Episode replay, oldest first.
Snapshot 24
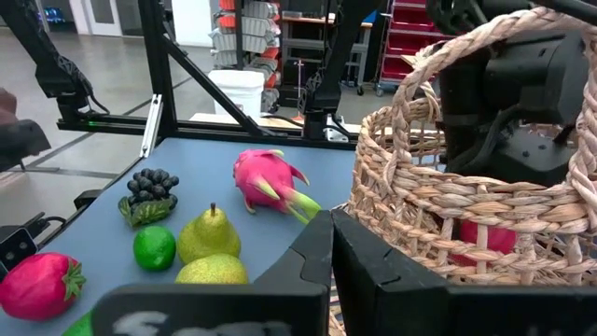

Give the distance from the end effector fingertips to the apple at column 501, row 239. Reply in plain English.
About 15.7 cm from the apple at column 501, row 239.

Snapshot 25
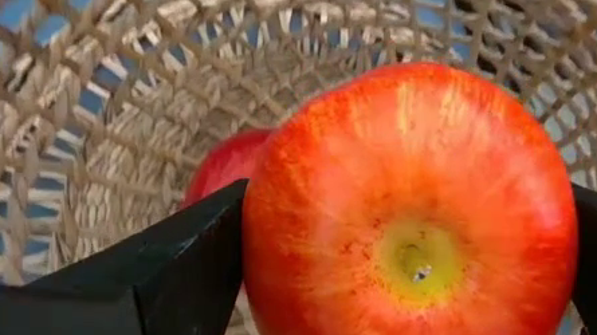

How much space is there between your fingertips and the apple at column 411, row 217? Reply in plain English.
Distance is 3.2 cm.

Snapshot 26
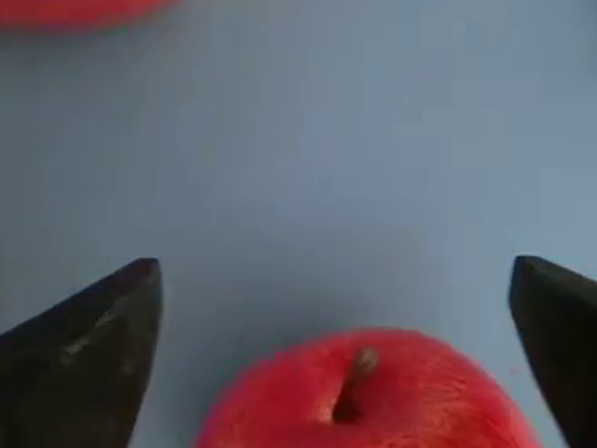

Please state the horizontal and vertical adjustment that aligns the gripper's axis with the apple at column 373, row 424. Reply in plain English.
The move is 0.8 cm right and 3.1 cm down.

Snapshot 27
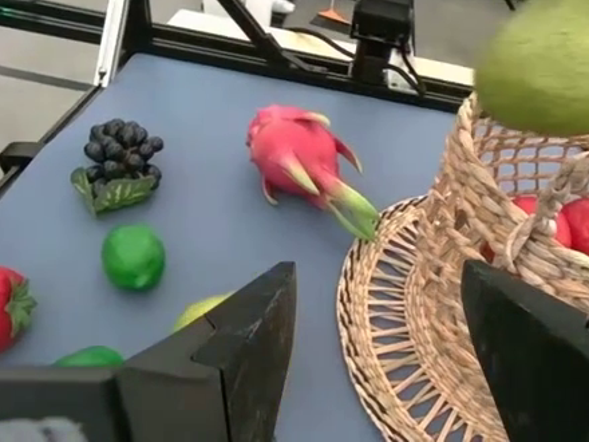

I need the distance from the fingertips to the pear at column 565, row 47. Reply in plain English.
It measures 15.8 cm.

